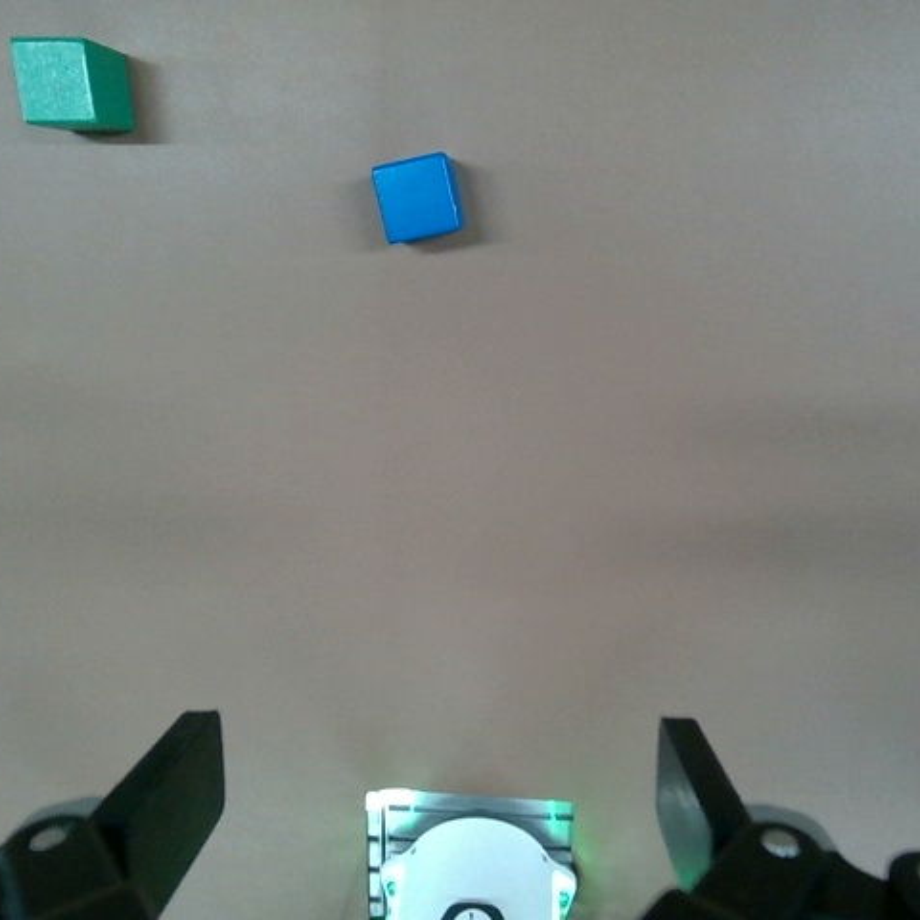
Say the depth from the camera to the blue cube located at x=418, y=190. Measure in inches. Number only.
19

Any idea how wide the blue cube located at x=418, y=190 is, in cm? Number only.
5

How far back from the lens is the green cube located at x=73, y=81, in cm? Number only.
46

